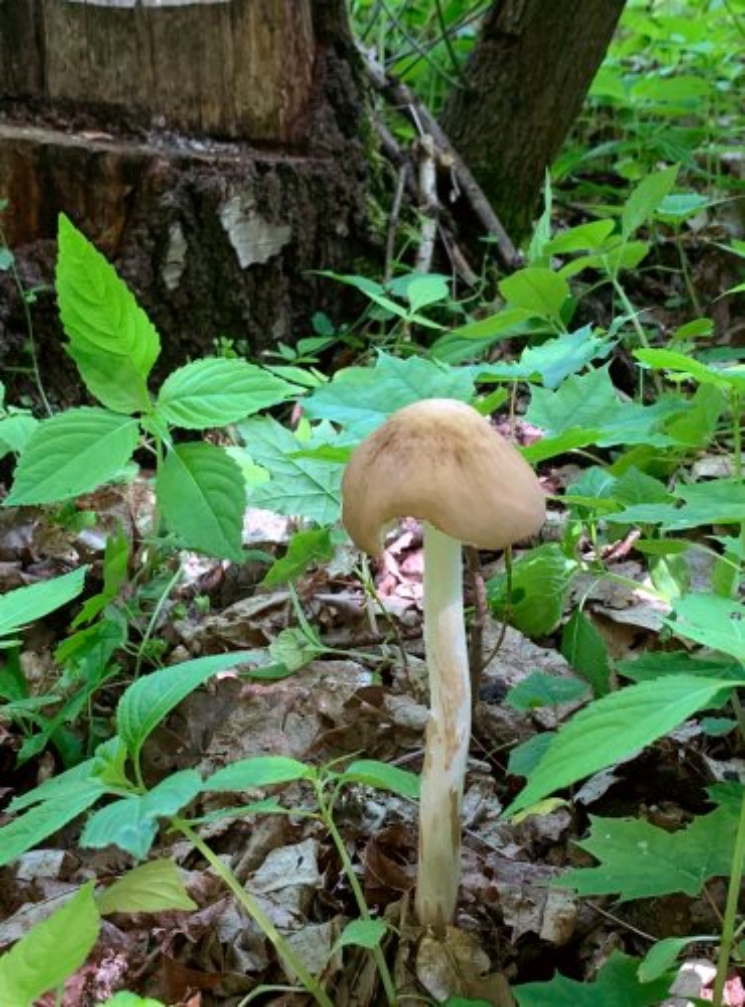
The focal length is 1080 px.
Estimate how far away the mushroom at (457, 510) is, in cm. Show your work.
Endpoints: (359, 445), (450, 923)
True size ≈ 13.6 cm
Size in the image = sqrt((450 - 359)^2 + (923 - 445)^2) = 487 px
Distance from the camera = focal length * true size / size in the image = 1080 * 13.6 / 487 = 30.2 cm
